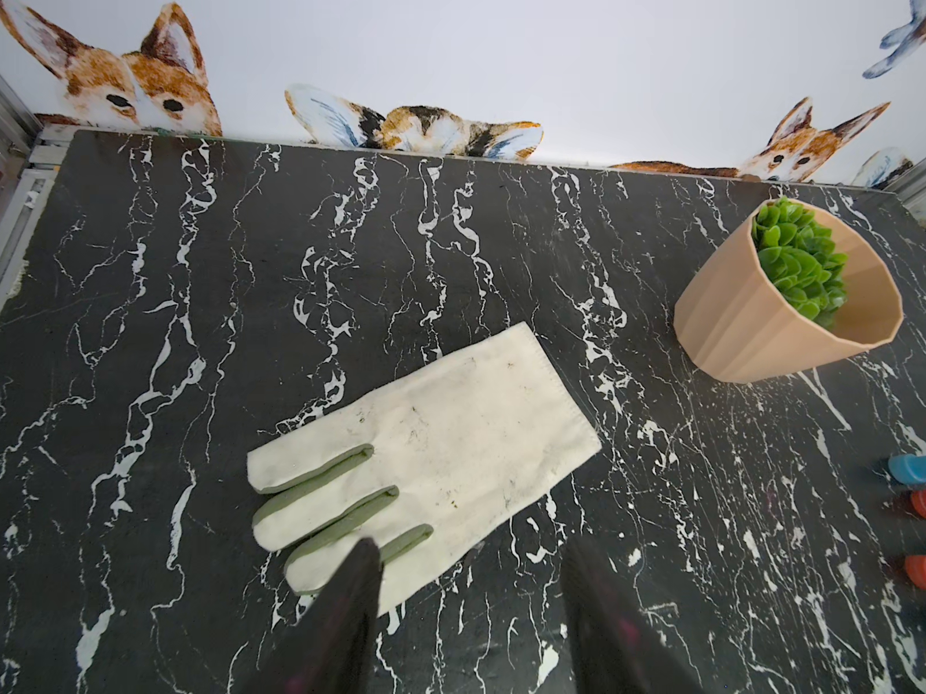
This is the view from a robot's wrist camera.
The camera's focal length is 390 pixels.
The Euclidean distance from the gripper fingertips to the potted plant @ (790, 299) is 34 centimetres.
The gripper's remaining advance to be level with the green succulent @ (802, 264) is 24 centimetres.
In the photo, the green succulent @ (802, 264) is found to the right of the gripper.
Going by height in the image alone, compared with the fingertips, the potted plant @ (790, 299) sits higher.
